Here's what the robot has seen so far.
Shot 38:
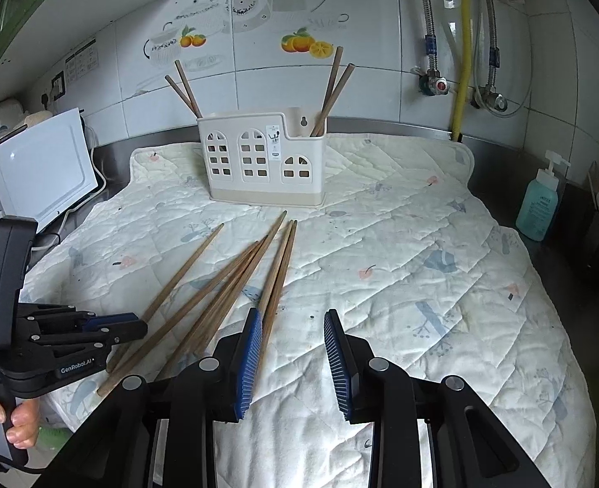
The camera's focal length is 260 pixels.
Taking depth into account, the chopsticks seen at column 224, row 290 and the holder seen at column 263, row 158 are 20.3 centimetres apart.
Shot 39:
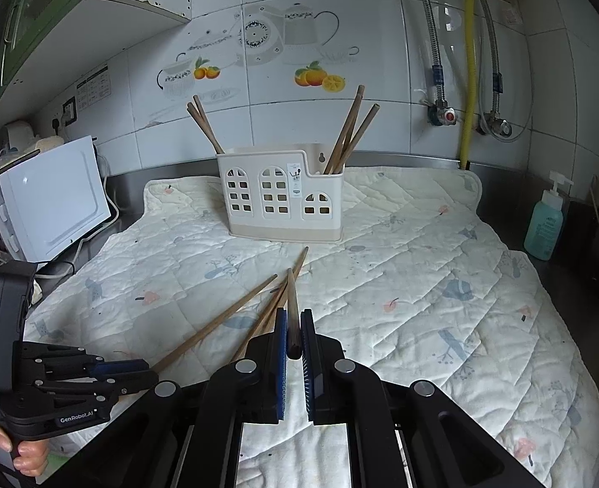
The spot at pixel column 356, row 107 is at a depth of 26.9 centimetres.
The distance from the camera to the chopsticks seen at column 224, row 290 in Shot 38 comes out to 24.3 centimetres.
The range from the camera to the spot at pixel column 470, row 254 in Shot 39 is 34.3 centimetres.
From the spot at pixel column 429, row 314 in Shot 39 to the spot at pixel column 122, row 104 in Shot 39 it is 80.3 centimetres.
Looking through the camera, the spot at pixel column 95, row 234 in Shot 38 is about 34.8 centimetres away.
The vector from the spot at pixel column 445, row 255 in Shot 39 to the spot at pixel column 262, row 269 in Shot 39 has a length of 27.0 centimetres.
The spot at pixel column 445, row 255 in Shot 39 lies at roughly 34.5 centimetres from the camera.
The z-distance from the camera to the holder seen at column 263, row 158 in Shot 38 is 35.6 centimetres.
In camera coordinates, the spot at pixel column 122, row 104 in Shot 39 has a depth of 50.1 centimetres.
